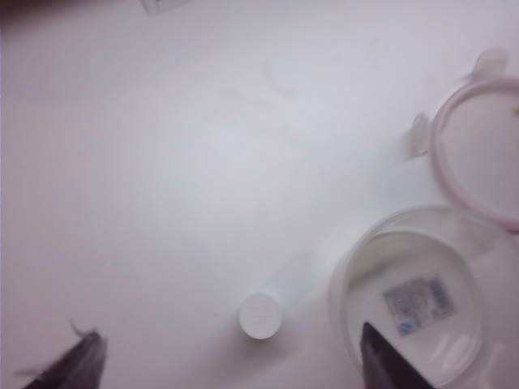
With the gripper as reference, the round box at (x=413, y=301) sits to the right.
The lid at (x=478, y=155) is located 35.0 centimetres from the end effector's fingertips.
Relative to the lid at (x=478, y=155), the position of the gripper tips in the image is lower.
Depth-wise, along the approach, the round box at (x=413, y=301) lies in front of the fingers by 18.0 centimetres.
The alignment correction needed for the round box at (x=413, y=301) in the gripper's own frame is 13.9 centimetres to the right and 16.4 centimetres down.
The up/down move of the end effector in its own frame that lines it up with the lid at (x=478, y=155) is 6.1 centimetres down.
